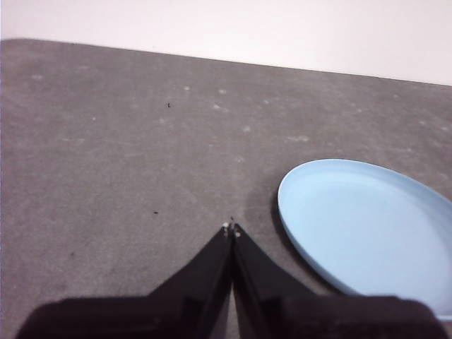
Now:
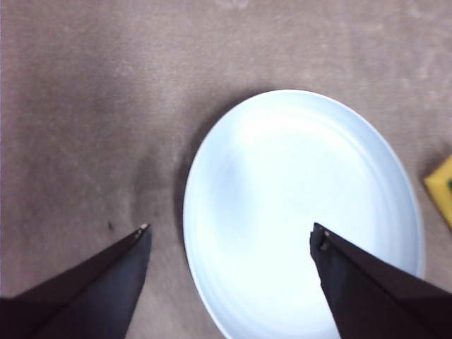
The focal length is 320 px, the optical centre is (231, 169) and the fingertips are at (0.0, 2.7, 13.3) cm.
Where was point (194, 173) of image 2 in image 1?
[281, 197]
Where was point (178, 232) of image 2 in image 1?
[275, 226]
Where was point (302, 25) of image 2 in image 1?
[348, 147]
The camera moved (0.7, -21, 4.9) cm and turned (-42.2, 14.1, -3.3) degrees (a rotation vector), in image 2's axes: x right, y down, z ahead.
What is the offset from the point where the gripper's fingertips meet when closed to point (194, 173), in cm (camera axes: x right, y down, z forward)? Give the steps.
In image 1: (281, 197)
Lens distortion: small
Without the rotation = (281, 197) rotated by (42.2, -14.1, 3.3) degrees = (206, -73)
Parallax in y = -73 - 173 = -246 px
Pixels from centre = -73 - 169 = -242 px
Depth = (focal length * move down - pixels from centre * move ahead) / parallax = (320 * (-21) - (-242) * 4.9) / (-246) = (-6720 - (-1185.8)) / (-246) = -5534.2 / (-246) = 22.5 cm
Right of the camera = (x - centre x) * depth / focal length = (194 - 231) * 22.5 / 320 = -2.6 cm
Down from the camera = (y - centre y) * depth / focal length = (173 - 169) * 22.5 / 320 = 0.3 cm
Offset = (right, down, depth) - fingertips = (-2.6, 0.3, 22.5) - (0.0, 2.7, 13.3) = (-2.6, -2.4, 9.2) cm
Between the fingers? no
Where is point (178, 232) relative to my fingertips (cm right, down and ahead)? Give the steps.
In image 1: (275, 226)
Lens distortion: small
Without the rotation = (275, 226) rotated by (42.2, -14.1, 3.3) degrees = (197, -32)
Parallax in y = -32 - 232 = -264 px
Pixels from centre = -32 - 169 = -201 px
Depth = (focal length * move down - pixels from centre * move ahead) / parallax = (320 * (-21) - (-201) * 4.9) / (-264) = (-6720 - (-984.9)) / (-264) = -5735.1 / (-264) = 21.7 cm
Right of the camera = (x - centre x) * depth / focal length = (178 - 231) * 21.7 / 320 = -3.6 cm
Down from the camera = (y - centre y) * depth / focal length = (232 - 169) * 21.7 / 320 = 4.3 cm
Offset = (right, down, depth) - fingertips = (-3.6, 4.3, 21.7) - (0.0, 2.7, 13.3) = (-3.6, 1.6, 8.4) cm
Between the fingers? no
